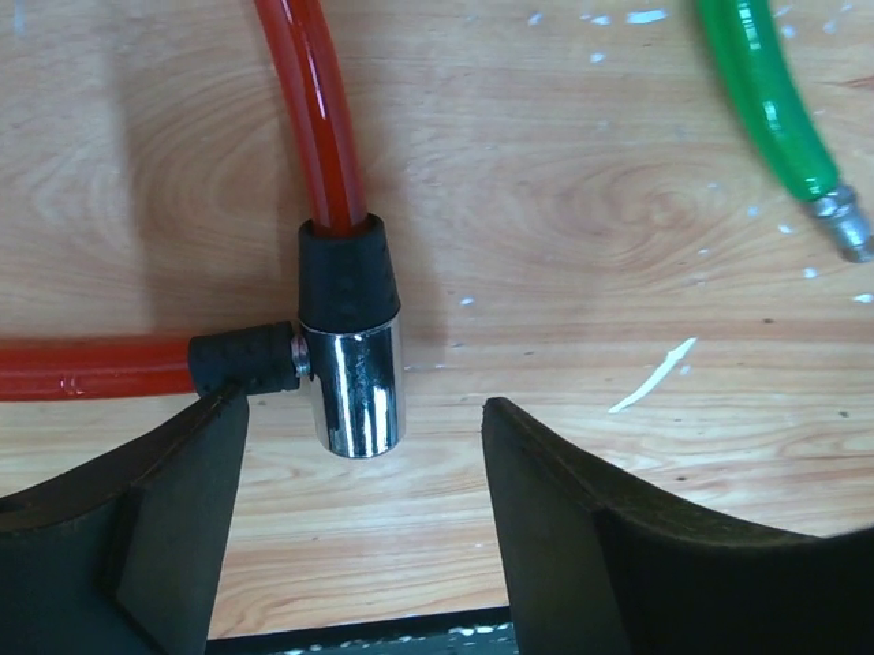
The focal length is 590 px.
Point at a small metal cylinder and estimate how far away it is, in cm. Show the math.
Pixel: (357, 365)
Edges: (311, 394), (402, 384)
Size in the image = sqrt((402 - 311)^2 + (394 - 384)^2) = 92 px
Actual size ≈ 2.3 cm
Depth = focal length * actual size / size in the image = 590 * 2.3 / 92 = 14.8 cm
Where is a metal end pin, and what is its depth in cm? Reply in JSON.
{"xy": [835, 208], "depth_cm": 15.5}
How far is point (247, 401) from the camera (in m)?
0.153
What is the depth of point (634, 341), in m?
0.179
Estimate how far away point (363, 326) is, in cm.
13.7
